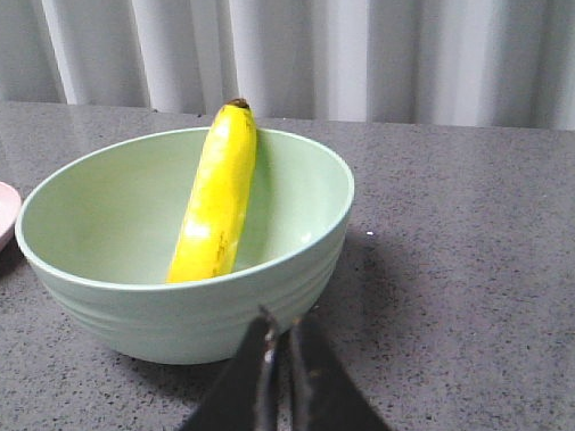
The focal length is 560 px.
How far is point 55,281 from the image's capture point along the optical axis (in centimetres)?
27.1

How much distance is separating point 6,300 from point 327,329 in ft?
0.757

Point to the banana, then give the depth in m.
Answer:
[215, 198], 0.368 m

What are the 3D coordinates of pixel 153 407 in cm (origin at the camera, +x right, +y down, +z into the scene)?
(-7.4, 10.6, 31.1)

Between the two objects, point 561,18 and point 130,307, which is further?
point 561,18

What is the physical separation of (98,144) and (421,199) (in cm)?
38.1

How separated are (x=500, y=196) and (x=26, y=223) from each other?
384 mm

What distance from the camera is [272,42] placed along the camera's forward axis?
0.676 m

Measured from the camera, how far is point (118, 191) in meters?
0.399

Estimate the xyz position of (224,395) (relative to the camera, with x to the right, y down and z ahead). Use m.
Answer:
(-0.009, 0.027, 0.084)

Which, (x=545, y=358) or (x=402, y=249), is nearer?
(x=545, y=358)

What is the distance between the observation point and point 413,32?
637mm

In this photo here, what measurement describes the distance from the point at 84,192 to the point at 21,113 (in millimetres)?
473

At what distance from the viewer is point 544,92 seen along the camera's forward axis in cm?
62.9

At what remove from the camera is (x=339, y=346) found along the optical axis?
0.347 meters

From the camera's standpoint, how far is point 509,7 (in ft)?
1.888

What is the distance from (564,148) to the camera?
578mm

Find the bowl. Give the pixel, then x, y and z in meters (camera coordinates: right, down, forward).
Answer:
(138, 316), at (-0.070, 0.048, 0.263)

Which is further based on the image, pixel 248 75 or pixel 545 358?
pixel 248 75
